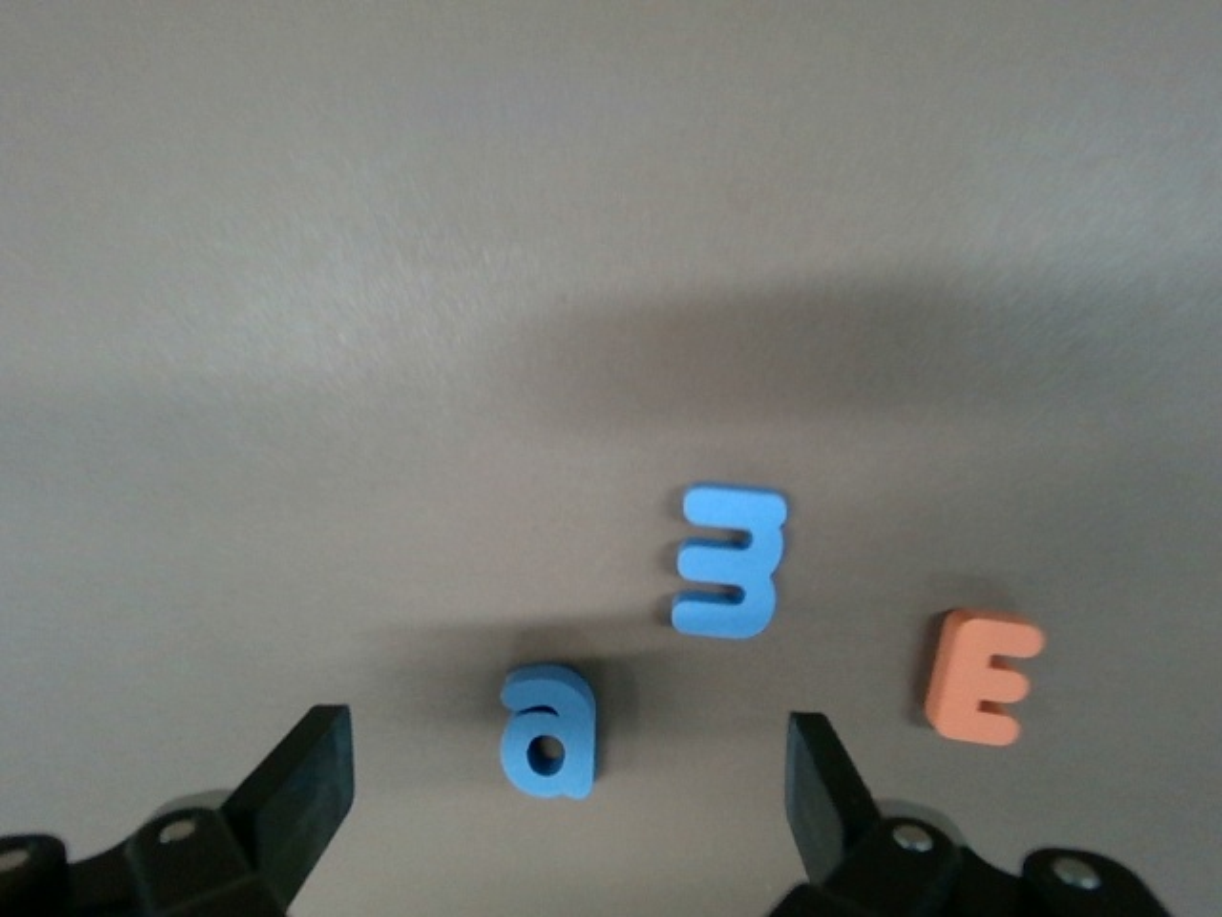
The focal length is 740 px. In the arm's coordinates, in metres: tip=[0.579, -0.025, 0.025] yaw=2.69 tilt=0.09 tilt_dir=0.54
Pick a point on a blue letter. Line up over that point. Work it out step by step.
Blue letter: at (548, 698)
Spot straight below the gripper: (579, 703)
Error right in the image: about -0.008 m
Error up in the image: about 0.002 m
Image right, in the arm's axes = (cos(yaw), sin(yaw)) = (cos(2.69), sin(2.69)) = (-0.900, 0.436)
Image up, in the arm's axes = (-sin(yaw), cos(yaw)) = (-0.436, -0.900)
Move = error right * image right + error up * image up = -0.008 * (-0.900, 0.436) + 0.002 * (-0.436, -0.900) = (0.006, -0.005) m
Goal = tip + move = (0.579, -0.025) + (0.006, -0.005) = (0.585, -0.030) m
Length of the move = sqrt(0.006^2 + (-0.005)^2) = 0.008 m
Already lined up (within 0.02 m)? 0.008 < 0.02, so yes
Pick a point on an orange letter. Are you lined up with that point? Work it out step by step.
Orange letter: at (974, 682)
Spot straight below the gripper: (579, 703)
Error right in the image: about 0.098 m
Error up in the image: about 0.003 m
Image right, in the arm's axes = (cos(yaw), sin(yaw)) = (cos(2.69), sin(2.69)) = (-0.900, 0.436)
Image up, in the arm's axes = (-sin(yaw), cos(yaw)) = (-0.436, -0.900)
Move = error right * image right + error up * image up = 0.098 * (-0.900, 0.436) + 0.003 * (-0.436, -0.900) = (-0.090, 0.040) m
Goal = tip + move = (0.579, -0.025) + (-0.090, 0.040) = (0.489, 0.015) m
Length of the move = sqrt((-0.090)^2 + 0.040^2) = 0.098 m
Lined up (within 0.02 m)? 0.098 >= 0.02, so no
